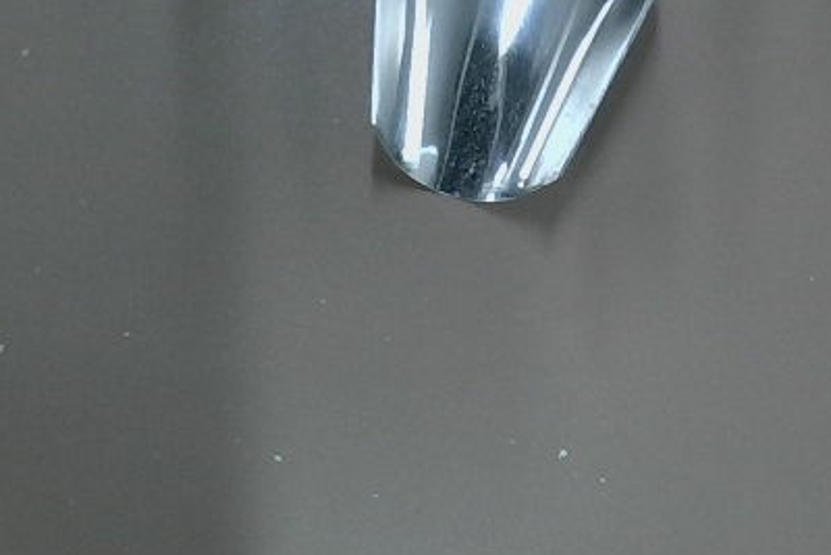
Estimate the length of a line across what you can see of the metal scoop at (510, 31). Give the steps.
Real size: about 8.8 cm
Edges: (375, 27), (637, 36)
Size in pixels = sqrt((637 - 375)^2 + (36 - 27)^2) = 262 px
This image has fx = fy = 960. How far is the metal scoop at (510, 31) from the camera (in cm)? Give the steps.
Distance from the camera = focal length * real size / size in pixels = 960 * 8.8 / 262 = 32.2 cm
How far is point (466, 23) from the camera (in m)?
0.322
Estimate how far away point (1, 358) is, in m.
0.336
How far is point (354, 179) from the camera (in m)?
0.344
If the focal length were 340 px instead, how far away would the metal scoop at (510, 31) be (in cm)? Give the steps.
Distance from the camera = focal length * real size / size in pixels = 340 * 8.8 / 262 = 11.4 cm
